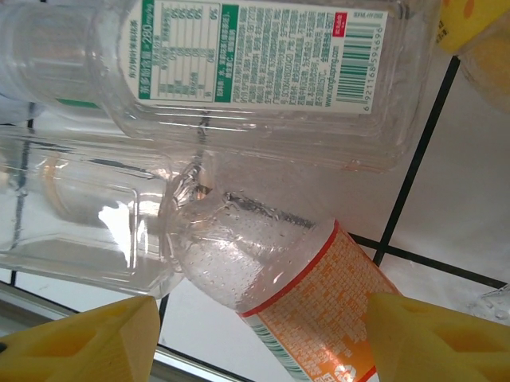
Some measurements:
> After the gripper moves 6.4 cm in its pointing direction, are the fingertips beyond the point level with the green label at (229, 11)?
Yes.
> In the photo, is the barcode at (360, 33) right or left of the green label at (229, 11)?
Right.
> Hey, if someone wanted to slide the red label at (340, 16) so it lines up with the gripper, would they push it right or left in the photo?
Left.
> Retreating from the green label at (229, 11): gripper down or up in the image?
Down.
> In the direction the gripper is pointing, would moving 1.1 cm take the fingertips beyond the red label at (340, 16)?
No.
